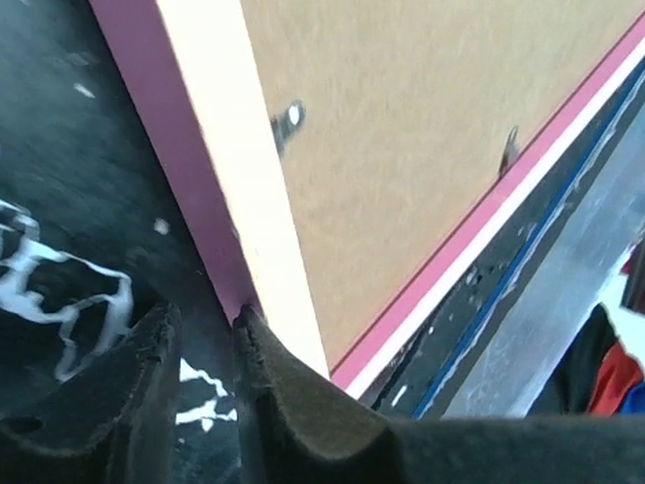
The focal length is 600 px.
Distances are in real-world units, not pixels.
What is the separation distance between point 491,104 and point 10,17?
0.189m

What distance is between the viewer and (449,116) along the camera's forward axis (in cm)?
21.2

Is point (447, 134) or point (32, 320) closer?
point (32, 320)

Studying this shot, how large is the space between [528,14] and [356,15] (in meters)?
0.107

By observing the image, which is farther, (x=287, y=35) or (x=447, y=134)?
(x=447, y=134)

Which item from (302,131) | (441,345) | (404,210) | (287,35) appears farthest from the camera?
(441,345)

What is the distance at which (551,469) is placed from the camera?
0.034m

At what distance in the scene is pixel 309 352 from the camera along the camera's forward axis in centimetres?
17.7

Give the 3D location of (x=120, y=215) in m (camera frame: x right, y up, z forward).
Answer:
(-0.042, 0.005, 0.119)

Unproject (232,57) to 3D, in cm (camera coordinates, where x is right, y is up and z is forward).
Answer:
(-1.6, 3.2, 10.2)

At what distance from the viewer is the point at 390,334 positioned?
245 mm

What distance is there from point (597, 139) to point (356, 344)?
0.267 m

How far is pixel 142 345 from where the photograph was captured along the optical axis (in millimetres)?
106

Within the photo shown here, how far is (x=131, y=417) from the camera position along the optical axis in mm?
76

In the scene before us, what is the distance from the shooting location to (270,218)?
0.133 m

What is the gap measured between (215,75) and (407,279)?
16.7 centimetres

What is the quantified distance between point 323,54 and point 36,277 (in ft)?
0.267

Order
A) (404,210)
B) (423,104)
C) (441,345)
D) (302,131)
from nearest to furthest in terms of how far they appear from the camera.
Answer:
(302,131) → (423,104) → (404,210) → (441,345)

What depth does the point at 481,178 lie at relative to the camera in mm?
266

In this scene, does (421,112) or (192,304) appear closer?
(192,304)

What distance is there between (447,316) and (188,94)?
278mm

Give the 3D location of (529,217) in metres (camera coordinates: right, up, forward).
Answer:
(0.123, 0.015, 0.389)

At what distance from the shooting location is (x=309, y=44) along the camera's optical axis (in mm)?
135
